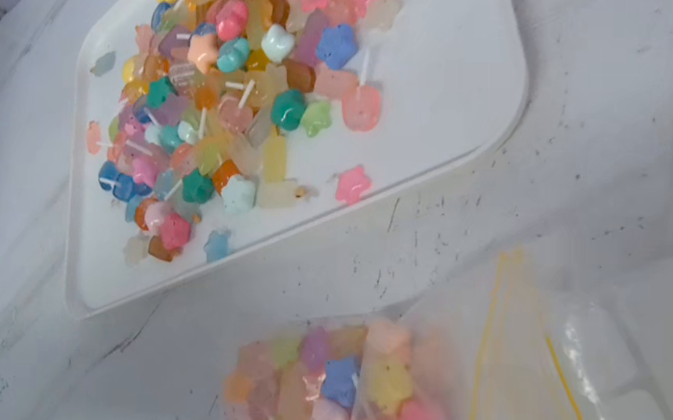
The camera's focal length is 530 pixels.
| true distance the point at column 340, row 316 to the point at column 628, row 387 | 0.132 m |
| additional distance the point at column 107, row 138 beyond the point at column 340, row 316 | 0.186 m |
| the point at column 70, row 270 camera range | 0.430 m |
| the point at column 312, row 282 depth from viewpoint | 0.291 m |
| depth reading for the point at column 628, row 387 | 0.191 m |
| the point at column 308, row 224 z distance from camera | 0.297 m |
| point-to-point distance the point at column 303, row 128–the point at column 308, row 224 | 0.057 m |
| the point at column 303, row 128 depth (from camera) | 0.319 m |
